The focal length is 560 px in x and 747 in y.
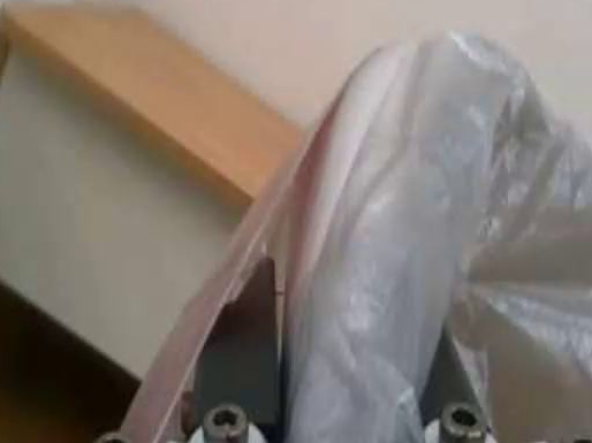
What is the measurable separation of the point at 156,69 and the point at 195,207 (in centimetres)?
16.2

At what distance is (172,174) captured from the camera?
17.30 inches

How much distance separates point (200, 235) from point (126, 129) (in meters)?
0.084

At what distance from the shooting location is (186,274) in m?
0.458

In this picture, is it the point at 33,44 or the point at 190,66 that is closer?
the point at 33,44

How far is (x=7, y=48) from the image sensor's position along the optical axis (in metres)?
0.430

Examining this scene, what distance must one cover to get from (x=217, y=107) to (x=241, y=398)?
1.641ft

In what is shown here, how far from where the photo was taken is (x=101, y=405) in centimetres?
76.8

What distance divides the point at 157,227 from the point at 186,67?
240 mm

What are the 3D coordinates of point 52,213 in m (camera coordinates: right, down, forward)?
(-0.201, -0.005, 0.459)

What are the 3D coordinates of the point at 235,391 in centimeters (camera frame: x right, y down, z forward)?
(-1.1, 2.4, 10.5)

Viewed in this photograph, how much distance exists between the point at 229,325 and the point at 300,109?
0.666 metres

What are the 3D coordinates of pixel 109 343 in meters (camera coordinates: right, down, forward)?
(-0.162, 0.080, 0.481)

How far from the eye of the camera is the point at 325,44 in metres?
0.755

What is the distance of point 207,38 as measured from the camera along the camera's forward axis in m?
0.764

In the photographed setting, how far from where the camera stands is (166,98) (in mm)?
502

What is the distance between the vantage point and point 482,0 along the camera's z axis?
2.406 ft

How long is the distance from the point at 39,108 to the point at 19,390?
39.3 cm

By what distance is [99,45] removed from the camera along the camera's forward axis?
508 mm
